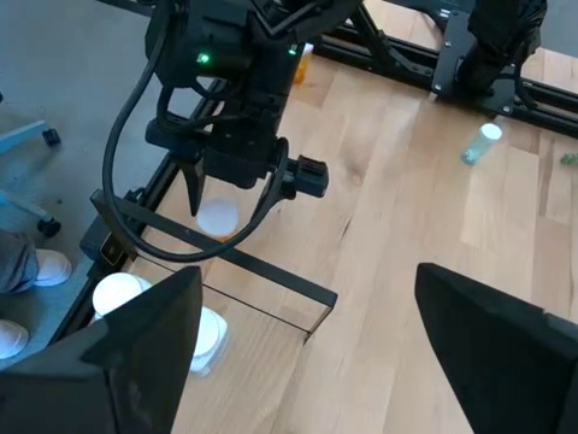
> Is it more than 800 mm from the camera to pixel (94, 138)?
yes
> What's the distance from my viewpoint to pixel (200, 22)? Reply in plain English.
Maybe 271 mm.
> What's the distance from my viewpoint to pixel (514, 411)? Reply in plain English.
About 72 mm.
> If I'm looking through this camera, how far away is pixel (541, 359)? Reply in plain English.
Its depth is about 65 mm.
